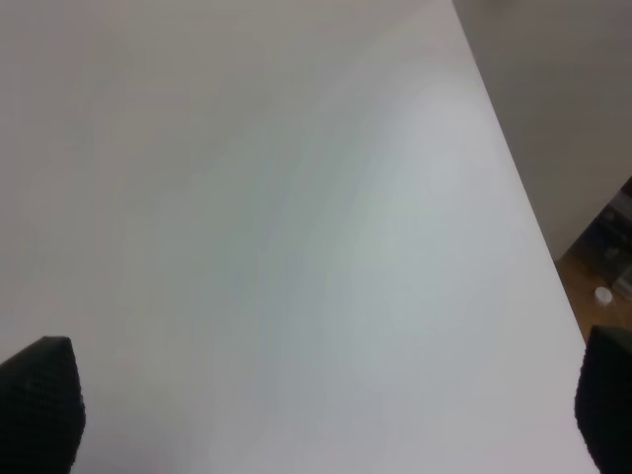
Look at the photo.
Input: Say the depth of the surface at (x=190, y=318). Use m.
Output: I'd say 0.321 meters.
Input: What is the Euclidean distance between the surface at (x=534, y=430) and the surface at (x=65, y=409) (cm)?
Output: Just about 25.3 centimeters.
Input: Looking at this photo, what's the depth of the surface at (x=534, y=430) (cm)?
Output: Roughly 30.2 centimeters from the viewpoint.
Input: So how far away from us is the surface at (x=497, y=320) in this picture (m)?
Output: The camera is 0.339 meters from the surface at (x=497, y=320).
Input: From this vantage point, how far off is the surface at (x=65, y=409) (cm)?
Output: I'd say 11.3 centimeters.
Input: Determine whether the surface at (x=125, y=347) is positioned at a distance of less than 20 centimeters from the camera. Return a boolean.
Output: false
